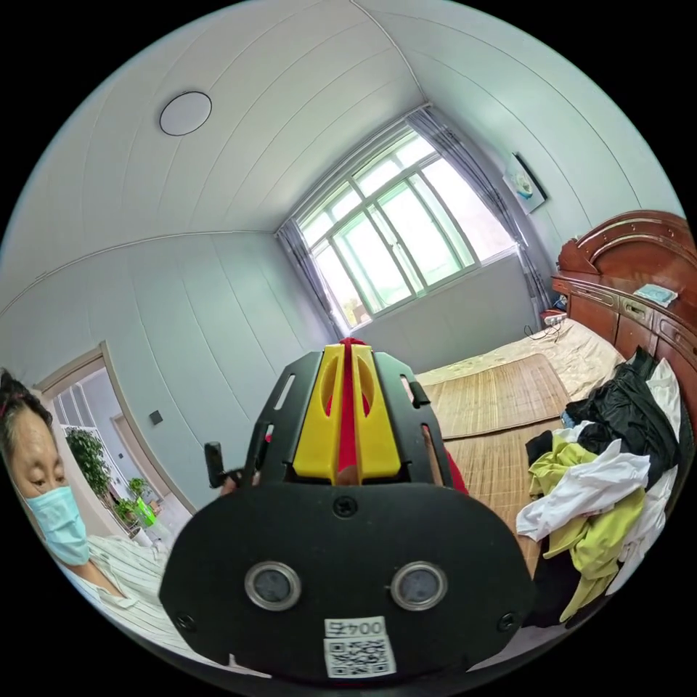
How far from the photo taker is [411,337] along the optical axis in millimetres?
2561

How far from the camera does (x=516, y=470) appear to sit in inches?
20.88

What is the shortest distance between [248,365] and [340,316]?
1.59 meters

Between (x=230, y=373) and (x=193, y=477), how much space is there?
113.0 cm

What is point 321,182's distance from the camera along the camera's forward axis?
7.421ft

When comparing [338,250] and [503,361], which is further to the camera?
[338,250]

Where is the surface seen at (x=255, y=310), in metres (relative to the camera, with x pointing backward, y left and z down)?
(-2.409, 1.227, -0.581)

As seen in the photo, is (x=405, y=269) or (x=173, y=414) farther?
(x=405, y=269)

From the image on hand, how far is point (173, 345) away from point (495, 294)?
11.248 feet

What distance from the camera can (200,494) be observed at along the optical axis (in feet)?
4.27

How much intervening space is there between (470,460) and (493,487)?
0.602ft

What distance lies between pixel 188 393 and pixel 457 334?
9.760 feet

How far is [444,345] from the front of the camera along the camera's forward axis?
7.683 ft

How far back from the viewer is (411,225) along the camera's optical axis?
7.003 feet

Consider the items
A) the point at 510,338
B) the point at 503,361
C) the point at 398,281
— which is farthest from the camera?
the point at 398,281

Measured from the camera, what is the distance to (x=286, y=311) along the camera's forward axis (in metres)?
2.75

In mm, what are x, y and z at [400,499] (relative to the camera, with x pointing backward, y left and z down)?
(-46, -13, 39)

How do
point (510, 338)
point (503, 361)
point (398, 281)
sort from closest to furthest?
1. point (503, 361)
2. point (510, 338)
3. point (398, 281)

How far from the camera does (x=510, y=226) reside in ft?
4.79

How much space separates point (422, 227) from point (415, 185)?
1.897 feet

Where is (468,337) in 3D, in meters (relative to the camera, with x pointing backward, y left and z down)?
(-2.152, -1.375, -0.208)

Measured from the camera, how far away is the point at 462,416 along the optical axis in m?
1.02

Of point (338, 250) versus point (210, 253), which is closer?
point (210, 253)
